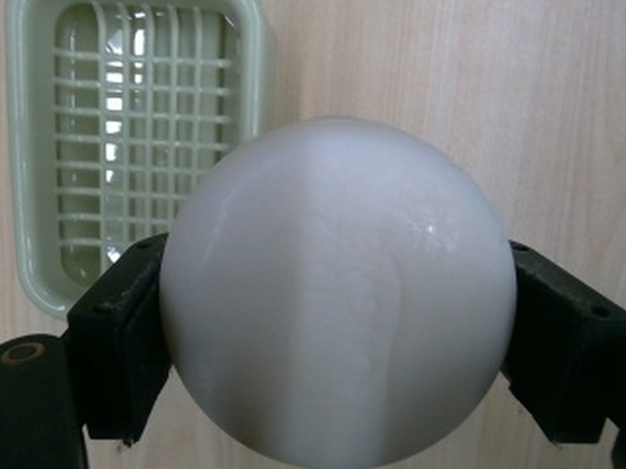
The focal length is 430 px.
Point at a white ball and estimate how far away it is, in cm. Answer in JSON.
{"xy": [338, 287], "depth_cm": 6.9}
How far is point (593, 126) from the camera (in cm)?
16.6
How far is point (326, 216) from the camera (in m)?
0.067
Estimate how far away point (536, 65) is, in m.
0.162
